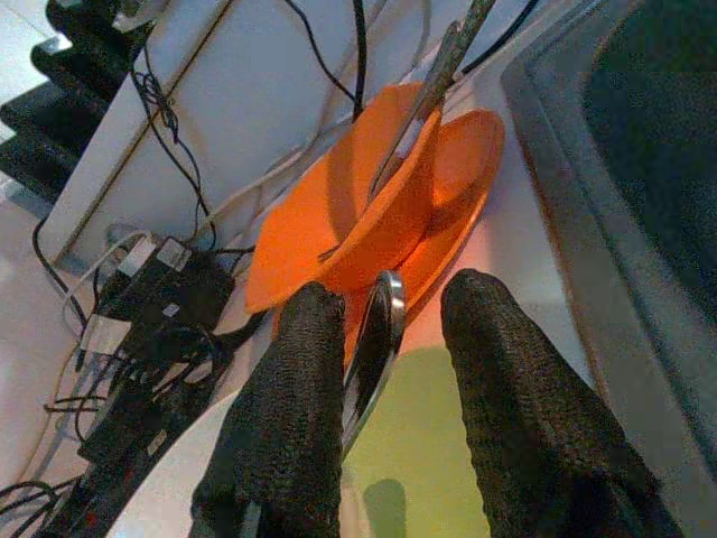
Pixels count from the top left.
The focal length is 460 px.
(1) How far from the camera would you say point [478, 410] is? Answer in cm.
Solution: about 7.9 centimeters
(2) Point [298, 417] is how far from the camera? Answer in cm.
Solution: about 6.3 centimeters
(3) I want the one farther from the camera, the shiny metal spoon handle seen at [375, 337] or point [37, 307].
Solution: point [37, 307]
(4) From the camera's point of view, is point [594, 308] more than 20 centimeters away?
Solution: no
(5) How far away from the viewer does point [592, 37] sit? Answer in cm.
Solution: about 28.6 centimeters
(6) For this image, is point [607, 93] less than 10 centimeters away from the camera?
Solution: no
